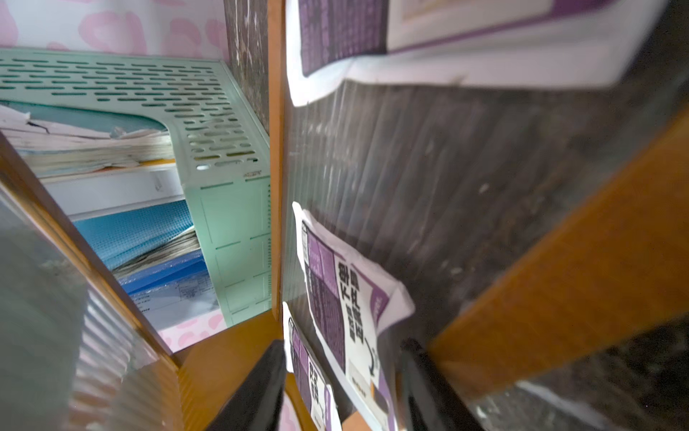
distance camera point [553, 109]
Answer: 6 centimeters.
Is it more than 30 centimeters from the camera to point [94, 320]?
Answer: No.
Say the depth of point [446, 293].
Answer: 11 centimeters.
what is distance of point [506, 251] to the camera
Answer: 8 centimeters.
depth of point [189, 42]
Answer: 33 centimeters.
